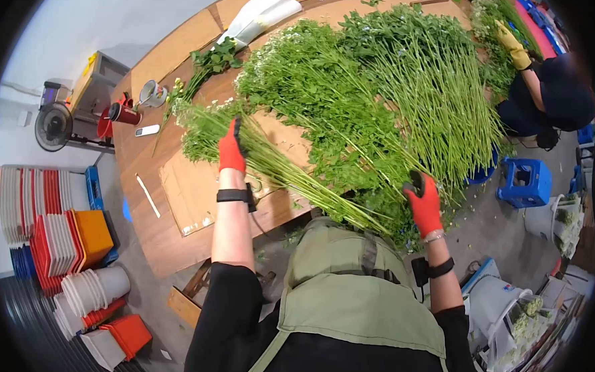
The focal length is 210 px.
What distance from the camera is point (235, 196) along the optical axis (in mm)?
396

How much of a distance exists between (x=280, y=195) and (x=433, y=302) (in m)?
0.53

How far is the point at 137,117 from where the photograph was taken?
716mm

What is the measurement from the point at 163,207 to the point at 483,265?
6.890 feet

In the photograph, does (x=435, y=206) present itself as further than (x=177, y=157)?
No

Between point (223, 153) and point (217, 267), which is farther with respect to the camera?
point (223, 153)

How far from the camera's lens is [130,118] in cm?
66.1

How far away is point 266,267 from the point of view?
1.42m

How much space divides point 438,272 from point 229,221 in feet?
1.49

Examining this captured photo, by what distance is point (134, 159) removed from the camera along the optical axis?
2.476ft

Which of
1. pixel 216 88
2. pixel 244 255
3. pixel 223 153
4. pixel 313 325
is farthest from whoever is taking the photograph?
pixel 216 88

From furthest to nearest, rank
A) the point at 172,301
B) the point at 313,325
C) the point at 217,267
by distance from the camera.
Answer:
the point at 172,301
the point at 217,267
the point at 313,325

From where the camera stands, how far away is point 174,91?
682mm

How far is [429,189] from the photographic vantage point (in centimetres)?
39.3

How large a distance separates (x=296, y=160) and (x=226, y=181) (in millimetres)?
281

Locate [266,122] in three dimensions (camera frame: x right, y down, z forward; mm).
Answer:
(-102, -207, 642)

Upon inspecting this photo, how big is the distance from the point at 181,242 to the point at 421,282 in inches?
32.12

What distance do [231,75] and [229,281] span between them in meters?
0.72

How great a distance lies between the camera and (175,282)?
1470mm

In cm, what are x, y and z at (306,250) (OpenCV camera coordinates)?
(2.2, 16.2, 50.2)

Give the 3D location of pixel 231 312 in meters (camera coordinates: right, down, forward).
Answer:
(-0.093, 0.179, 0.240)

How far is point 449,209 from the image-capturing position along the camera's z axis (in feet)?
3.89

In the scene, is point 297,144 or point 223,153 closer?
point 223,153
